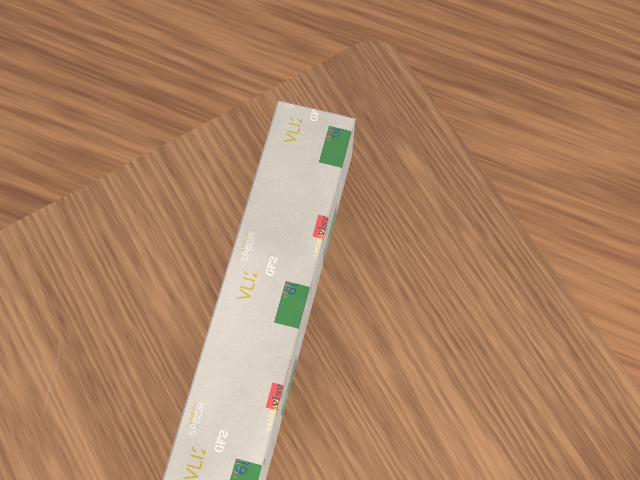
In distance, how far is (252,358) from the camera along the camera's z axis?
34.3 centimetres

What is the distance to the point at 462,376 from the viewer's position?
387 mm

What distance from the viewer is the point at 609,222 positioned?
0.41m

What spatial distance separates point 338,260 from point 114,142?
0.454ft

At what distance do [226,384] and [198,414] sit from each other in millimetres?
17

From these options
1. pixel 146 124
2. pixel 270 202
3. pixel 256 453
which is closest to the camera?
pixel 256 453

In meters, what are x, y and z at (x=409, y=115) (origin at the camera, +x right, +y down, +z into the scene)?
(0.049, -0.068, 0.431)

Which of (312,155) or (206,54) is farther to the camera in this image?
(206,54)

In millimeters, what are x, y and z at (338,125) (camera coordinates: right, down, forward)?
(9, -55, 378)

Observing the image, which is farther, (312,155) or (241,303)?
(312,155)

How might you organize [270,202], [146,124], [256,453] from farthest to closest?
[146,124], [270,202], [256,453]

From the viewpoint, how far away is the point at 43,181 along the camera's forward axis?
42.0 centimetres

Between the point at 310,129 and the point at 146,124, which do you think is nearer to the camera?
the point at 310,129

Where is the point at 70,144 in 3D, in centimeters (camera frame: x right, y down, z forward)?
(-13.5, -5.2, 42.7)

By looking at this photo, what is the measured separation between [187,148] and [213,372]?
0.14 metres

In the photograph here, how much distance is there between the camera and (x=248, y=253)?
1.174 ft

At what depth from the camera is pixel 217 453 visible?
1.084 feet

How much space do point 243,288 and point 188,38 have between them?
17.1cm

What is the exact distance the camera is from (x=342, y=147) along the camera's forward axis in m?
0.37

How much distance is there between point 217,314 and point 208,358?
20mm

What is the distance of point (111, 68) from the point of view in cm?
44.1

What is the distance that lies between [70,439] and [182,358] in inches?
2.55

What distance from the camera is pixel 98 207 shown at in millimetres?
414
